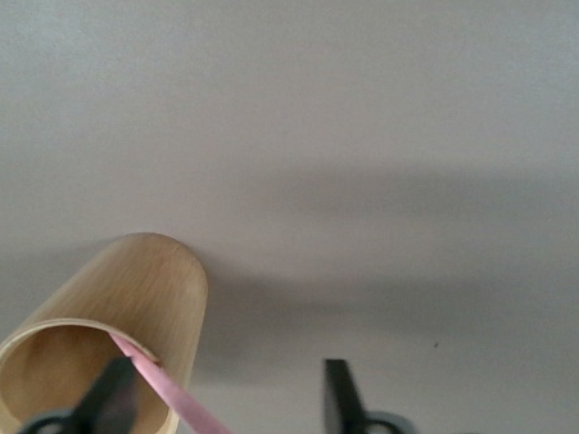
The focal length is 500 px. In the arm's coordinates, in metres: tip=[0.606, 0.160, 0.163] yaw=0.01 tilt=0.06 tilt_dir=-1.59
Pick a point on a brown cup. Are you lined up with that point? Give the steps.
Brown cup: pixel (107, 326)
Going straight down, the gripper lands at: (246, 250)
Gap right in the picture ≈ -0.052 m
Gap up in the picture ≈ 0.004 m
Picture right, in the arm's axes = (cos(yaw), sin(yaw)) = (cos(0.01), sin(0.01)) = (1.000, 0.010)
Picture up, in the arm's axes = (-sin(yaw), cos(yaw)) = (-0.010, 1.000)
Move = gap right × picture right + gap up × picture up = -0.052 × (1.000, 0.010) + 0.004 × (-0.010, 1.000) = (-0.052, 0.003) m
Target = tip + move = (0.606, 0.160) + (-0.052, 0.003) = (0.554, 0.163) m
Distance to move = √((-0.052)² + 0.003²) = 0.052 m
Lined up (within 0.02 m)? 0.052 ≥ 0.02, so no
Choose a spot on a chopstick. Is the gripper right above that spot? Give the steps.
Chopstick: pixel (191, 419)
Going straight down, the gripper lands at: (246, 250)
Gap right in the picture ≈ -0.012 m
Gap up in the picture ≈ -0.008 m
Picture right, in the arm's axes = (cos(yaw), sin(yaw)) = (cos(0.01), sin(0.01)) = (1.000, 0.010)
Picture up, in the arm's axes = (-sin(yaw), cos(yaw)) = (-0.010, 1.000)
Move = gap right × picture right + gap up × picture up = -0.012 × (1.000, 0.010) + (-0.008) × (-0.010, 1.000) = (-0.012, -0.008) m
Target = tip + move = (0.606, 0.160) + (-0.012, -0.008) = (0.594, 0.152) m
Distance to move = √((-0.012)² + (-0.008)²) = 0.014 m
Lined up (within 0.02 m)? 0.014 < 0.02, so yes
